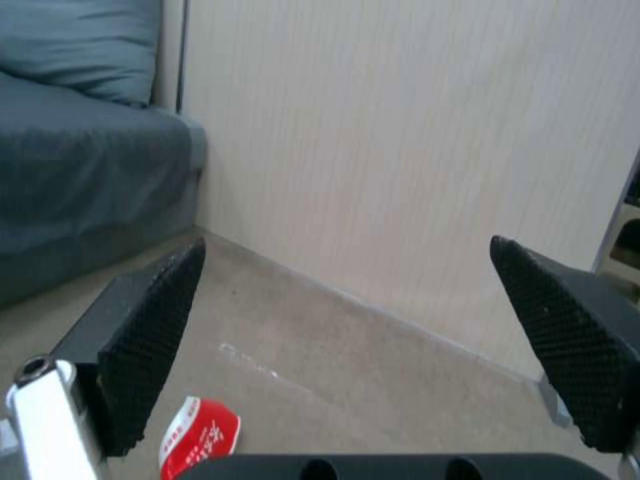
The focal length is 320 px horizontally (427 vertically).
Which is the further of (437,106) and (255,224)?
(255,224)

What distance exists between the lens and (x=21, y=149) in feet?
1.89

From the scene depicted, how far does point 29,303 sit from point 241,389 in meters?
0.48

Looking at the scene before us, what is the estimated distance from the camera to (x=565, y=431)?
2.690ft

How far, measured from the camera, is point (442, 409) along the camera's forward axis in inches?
29.97

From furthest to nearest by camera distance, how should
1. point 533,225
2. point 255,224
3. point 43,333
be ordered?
point 255,224 → point 533,225 → point 43,333

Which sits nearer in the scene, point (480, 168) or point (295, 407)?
point (295, 407)

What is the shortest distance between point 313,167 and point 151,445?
69.8 centimetres

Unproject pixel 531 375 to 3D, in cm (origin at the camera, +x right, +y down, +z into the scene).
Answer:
(61.4, 29.5, 94.9)

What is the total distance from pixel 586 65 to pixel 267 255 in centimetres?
95.2

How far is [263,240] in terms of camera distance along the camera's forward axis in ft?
3.71

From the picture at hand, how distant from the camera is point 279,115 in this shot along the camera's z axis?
1.01 m

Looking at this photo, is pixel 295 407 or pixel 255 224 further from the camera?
pixel 255 224

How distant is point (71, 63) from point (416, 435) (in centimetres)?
113.1

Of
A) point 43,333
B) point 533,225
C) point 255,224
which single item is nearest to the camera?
point 43,333

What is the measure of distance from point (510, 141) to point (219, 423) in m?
0.83

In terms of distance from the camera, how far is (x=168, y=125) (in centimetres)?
93.9

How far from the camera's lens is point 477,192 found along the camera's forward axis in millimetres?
884

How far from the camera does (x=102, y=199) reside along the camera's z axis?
2.432 feet

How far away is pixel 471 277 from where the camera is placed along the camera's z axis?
3.091 feet

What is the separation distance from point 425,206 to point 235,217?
0.64 meters

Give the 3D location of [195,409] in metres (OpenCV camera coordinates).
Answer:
(-0.195, 0.194, 0.500)

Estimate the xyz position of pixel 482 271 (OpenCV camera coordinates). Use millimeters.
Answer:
(458, 65, 928)
